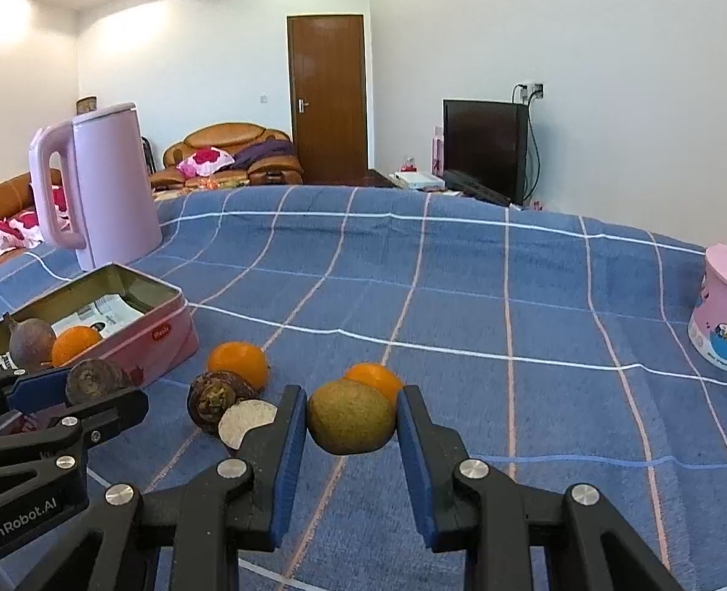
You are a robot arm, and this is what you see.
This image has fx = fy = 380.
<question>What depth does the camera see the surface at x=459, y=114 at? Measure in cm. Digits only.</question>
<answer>181.3</answer>
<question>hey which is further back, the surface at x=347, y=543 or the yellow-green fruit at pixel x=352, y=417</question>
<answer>surface at x=347, y=543</answer>
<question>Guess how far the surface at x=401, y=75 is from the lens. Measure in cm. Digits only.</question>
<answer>300.1</answer>
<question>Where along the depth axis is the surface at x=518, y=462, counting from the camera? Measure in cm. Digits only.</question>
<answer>17.7</answer>
